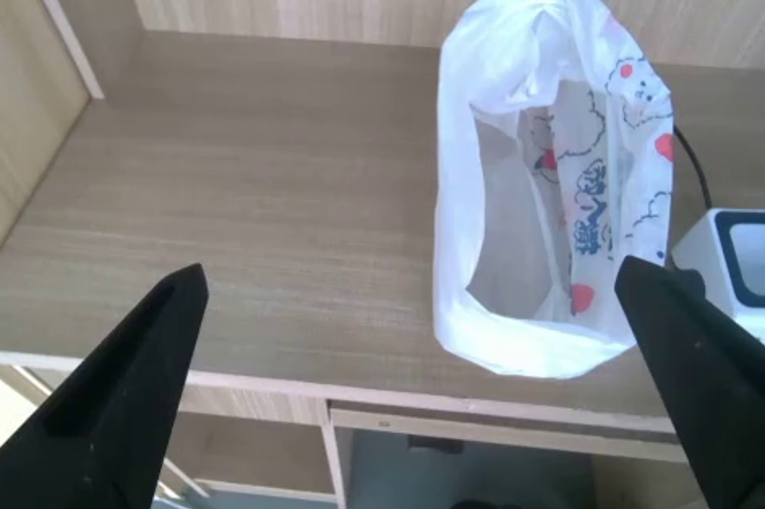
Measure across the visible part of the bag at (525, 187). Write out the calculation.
Real size: about 17.7 cm
Opposite edges: (439, 185), (669, 191)
Size in pixels = sqrt((669 - 439)^2 + (191 - 185)^2) = 230 px
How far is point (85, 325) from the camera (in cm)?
45.4
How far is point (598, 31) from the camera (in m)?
0.454
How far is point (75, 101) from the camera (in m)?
0.589
